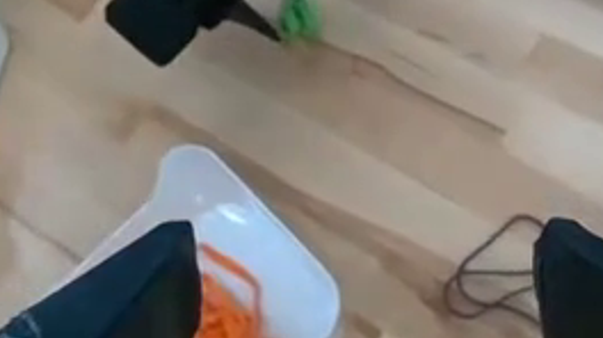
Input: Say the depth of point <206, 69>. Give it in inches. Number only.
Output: 20.8
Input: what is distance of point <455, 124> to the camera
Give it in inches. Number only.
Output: 18.7
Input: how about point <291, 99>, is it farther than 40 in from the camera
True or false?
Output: false
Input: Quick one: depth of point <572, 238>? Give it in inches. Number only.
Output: 3.8
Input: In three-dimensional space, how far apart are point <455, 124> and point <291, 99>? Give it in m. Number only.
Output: 0.112
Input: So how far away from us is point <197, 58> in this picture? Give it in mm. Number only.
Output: 534
